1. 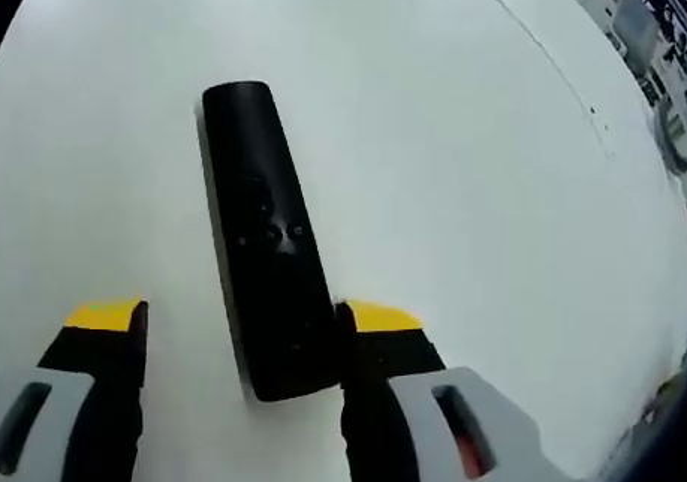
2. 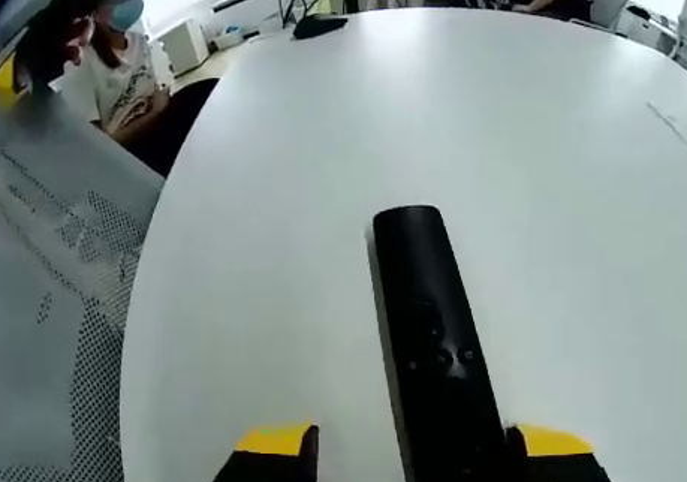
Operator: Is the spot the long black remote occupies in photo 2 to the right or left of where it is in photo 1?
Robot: right
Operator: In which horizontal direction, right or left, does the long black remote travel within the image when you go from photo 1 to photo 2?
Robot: right
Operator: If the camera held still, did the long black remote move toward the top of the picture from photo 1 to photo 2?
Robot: no
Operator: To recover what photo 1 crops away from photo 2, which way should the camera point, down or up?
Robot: up
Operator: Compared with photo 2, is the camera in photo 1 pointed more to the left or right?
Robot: right
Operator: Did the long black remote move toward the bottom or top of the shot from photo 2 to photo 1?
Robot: top
